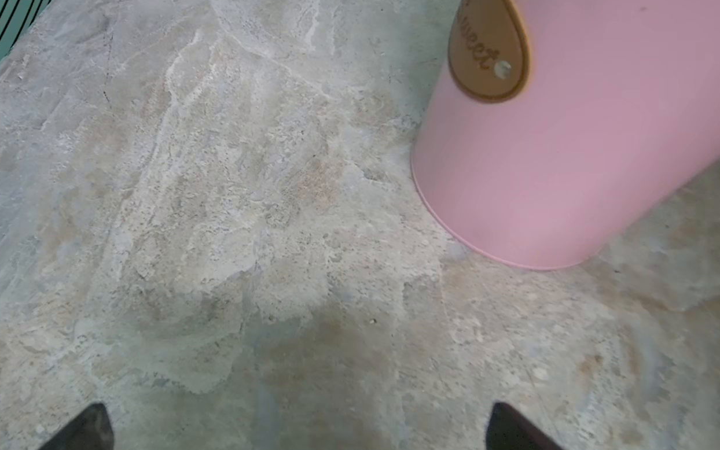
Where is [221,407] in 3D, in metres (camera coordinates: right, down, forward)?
(-0.054, 0.066, 0.150)

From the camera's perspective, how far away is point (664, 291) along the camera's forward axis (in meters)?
0.20

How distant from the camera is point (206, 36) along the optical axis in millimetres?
252

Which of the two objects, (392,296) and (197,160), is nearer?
(392,296)

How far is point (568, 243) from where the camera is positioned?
179 mm

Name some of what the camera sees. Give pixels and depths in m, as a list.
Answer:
- pink pot (623, 79): 0.115 m

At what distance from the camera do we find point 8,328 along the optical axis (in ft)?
0.49

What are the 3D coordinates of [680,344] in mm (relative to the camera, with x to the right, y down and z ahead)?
(133, 46, 193)

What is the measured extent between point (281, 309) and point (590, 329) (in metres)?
0.13

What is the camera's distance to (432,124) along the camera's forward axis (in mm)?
187

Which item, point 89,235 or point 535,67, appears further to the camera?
point 89,235

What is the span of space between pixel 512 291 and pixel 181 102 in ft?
0.67

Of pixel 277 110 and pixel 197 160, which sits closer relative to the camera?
pixel 197 160

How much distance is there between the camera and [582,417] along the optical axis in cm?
17.1

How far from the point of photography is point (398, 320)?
0.18 metres

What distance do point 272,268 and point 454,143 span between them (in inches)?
3.77

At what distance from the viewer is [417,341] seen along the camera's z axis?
6.86 inches

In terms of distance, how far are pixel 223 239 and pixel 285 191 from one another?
0.131 feet
